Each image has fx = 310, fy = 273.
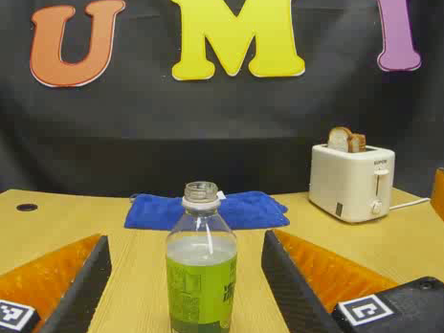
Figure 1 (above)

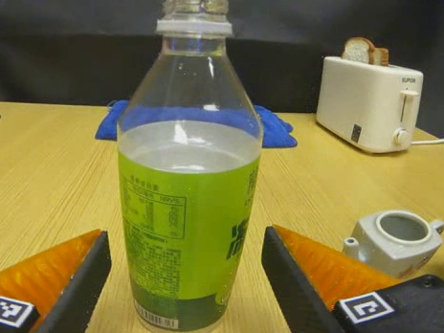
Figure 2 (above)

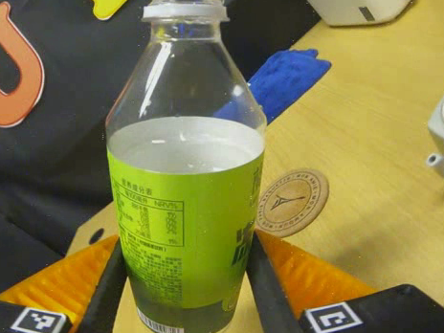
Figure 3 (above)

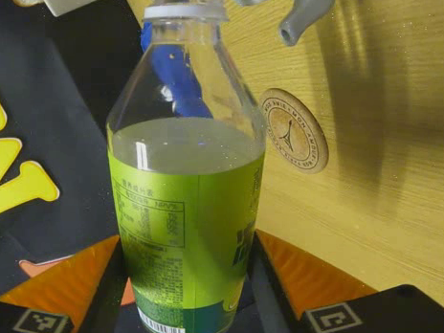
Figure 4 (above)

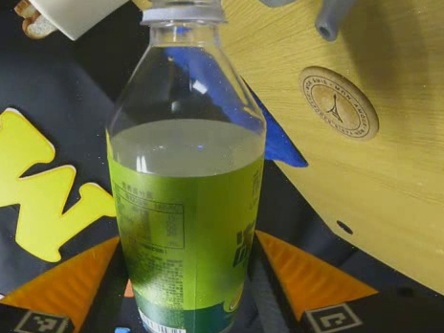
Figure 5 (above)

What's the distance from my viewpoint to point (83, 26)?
39.0 cm
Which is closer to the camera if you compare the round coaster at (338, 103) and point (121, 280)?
point (121, 280)
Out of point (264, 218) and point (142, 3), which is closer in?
point (142, 3)
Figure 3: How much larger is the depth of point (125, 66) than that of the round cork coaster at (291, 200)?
22.4 cm
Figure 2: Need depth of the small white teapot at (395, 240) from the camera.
17.1 cm
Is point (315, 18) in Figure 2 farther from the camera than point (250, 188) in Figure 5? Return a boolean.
true
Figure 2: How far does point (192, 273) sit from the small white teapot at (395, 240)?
13.3 cm
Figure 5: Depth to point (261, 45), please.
36.2 cm
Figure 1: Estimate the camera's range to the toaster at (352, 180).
54.6 cm
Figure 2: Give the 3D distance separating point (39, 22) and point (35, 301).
66.3 cm
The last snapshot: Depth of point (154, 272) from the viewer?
10.9 cm
